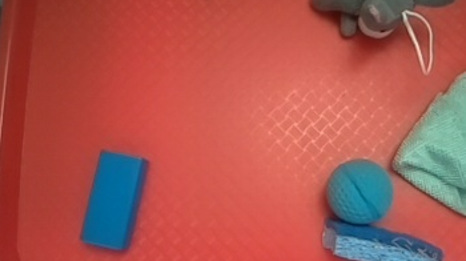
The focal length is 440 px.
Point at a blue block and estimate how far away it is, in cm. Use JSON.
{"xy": [116, 200], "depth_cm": 28.4}
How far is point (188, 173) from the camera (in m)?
0.300
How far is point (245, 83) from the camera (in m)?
0.307
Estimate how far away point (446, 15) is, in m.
0.318
